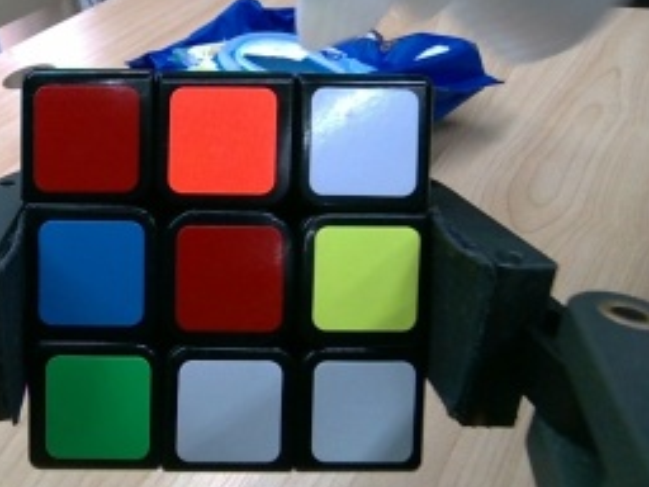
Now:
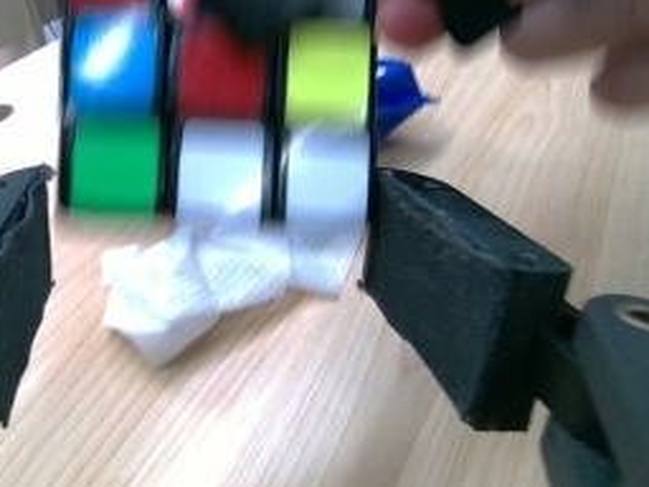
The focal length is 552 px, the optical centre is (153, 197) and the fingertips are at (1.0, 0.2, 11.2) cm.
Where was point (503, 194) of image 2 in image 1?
[565, 182]
